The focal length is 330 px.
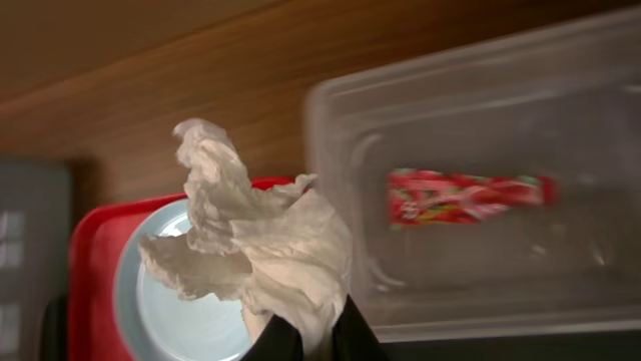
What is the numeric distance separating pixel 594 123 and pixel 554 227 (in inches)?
3.85

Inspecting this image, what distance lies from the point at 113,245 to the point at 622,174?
20.17 inches

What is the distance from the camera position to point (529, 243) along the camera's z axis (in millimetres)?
282

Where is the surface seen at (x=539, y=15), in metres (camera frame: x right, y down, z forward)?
(0.214, -0.158, 0.310)

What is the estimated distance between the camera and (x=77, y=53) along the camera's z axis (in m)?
0.400

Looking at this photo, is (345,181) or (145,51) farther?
(145,51)

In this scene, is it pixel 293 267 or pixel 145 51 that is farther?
pixel 145 51

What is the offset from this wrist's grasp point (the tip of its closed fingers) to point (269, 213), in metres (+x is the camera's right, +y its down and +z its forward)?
(-0.015, -0.024, 0.007)

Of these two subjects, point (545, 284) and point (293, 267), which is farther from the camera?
point (545, 284)

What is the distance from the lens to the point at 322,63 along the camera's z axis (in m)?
0.353

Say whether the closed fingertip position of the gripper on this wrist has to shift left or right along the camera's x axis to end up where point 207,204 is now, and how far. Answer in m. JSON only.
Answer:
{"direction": "left", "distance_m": 0.034}

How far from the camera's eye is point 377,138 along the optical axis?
323mm

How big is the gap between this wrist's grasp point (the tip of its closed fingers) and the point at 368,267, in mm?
220

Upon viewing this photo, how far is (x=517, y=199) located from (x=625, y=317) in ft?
0.416

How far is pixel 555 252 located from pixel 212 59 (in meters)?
0.403

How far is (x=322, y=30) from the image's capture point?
35.9cm

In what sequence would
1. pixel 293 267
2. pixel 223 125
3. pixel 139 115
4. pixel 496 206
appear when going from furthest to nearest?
pixel 139 115
pixel 223 125
pixel 496 206
pixel 293 267

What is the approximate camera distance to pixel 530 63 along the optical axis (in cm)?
23.2

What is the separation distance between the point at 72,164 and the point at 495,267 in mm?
494

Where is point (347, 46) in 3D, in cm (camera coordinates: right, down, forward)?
(3.2, -14.3, 34.9)

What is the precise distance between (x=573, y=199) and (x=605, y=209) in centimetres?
2.4

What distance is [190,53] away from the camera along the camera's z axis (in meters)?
0.394

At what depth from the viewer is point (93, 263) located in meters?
0.379

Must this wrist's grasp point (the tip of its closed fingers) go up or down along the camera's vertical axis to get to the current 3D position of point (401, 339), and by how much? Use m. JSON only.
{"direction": "down", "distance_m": 0.107}

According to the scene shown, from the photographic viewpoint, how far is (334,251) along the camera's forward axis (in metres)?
0.097

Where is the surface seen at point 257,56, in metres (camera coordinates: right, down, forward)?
(-0.068, -0.141, 0.372)

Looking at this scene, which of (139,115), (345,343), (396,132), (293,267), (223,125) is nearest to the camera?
(345,343)
